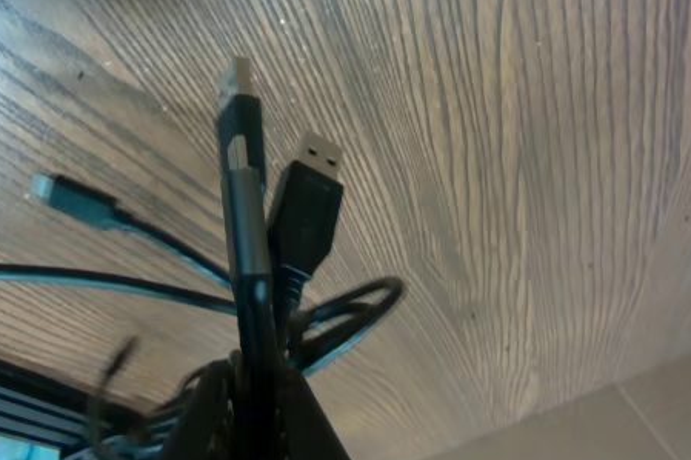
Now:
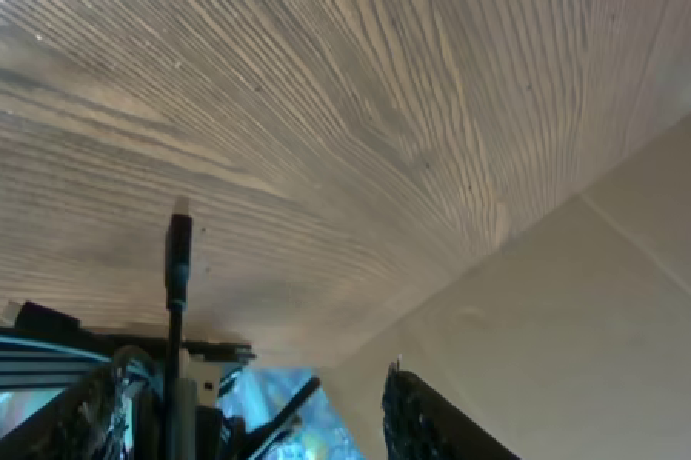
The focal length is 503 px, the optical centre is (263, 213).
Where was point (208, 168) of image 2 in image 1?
hidden
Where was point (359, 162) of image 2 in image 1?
[409, 295]
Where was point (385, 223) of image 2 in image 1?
[415, 363]
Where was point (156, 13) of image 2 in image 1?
[272, 112]
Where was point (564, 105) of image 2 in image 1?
[620, 290]
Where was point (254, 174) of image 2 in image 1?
hidden
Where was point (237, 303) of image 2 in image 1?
hidden
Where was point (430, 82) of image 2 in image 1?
[498, 236]
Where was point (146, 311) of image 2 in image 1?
[157, 388]
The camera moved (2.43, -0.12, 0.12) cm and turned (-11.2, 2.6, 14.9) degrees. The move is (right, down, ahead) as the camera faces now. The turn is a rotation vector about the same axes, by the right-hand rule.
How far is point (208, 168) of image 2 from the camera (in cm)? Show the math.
In image 1: hidden, so can't triangulate
Estimated depth ≈ 33.4 cm
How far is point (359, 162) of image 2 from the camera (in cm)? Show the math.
In image 1: (409, 295)
Lens distortion: small
Without the rotation = (409, 295) rotated by (11.2, -2.6, -14.9) degrees = (387, 160)
Shift in x = 387 - 359 = 28 px
Pixels from centre = 387 - 263 = 124 px
Depth = (focal length × move right - pixels from centre × move ahead) / shift = (503 × 2.43 - 124 × 0.12) / 28 = (1222.29 - 14.88) / 28 = 1207.41 / 28 = 43.1 cm
